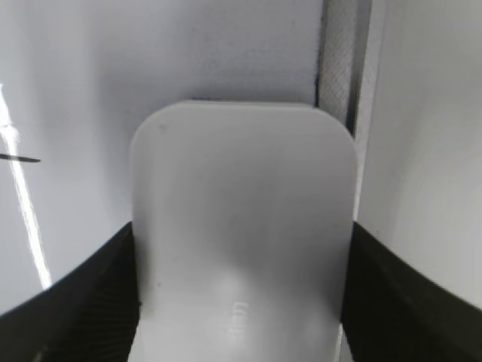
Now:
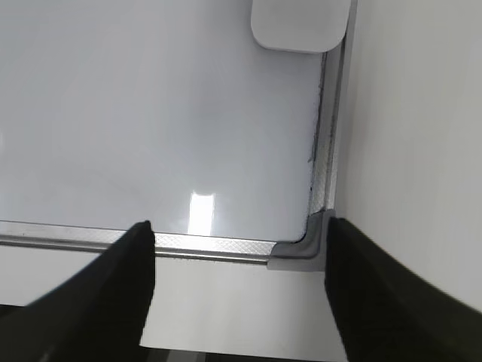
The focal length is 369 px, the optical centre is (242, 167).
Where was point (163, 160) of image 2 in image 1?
out of view
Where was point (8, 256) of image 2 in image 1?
out of view
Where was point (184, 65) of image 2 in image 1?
out of view
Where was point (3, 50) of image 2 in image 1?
out of view
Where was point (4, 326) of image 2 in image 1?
on the gripper
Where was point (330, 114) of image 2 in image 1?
out of view
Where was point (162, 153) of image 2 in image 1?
out of view
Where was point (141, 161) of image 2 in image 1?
out of view
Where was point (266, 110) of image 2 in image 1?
out of view
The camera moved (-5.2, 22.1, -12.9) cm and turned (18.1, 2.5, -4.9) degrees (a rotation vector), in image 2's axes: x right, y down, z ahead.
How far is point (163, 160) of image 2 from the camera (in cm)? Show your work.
In image 1: out of view, so can't triangulate
Depth ≈ 27.4 cm
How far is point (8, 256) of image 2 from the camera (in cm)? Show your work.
In image 1: out of view, so can't triangulate
Depth ≈ 28.4 cm
